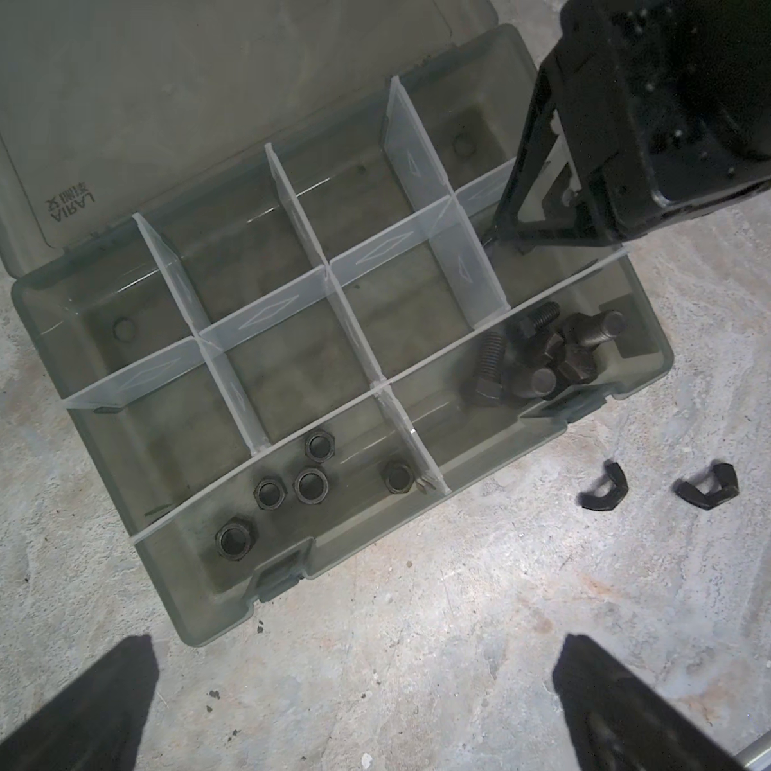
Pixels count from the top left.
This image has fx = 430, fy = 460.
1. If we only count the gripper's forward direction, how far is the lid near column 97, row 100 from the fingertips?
25.2 centimetres
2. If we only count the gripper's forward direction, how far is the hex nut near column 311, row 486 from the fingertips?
15.1 centimetres
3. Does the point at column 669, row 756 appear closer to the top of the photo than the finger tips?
No
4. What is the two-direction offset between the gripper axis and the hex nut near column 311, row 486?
Left by 3.0 centimetres, down by 7.2 centimetres
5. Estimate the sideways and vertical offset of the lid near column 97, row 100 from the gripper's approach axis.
Left by 16.1 centimetres, up by 12.5 centimetres
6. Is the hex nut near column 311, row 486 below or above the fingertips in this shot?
Above
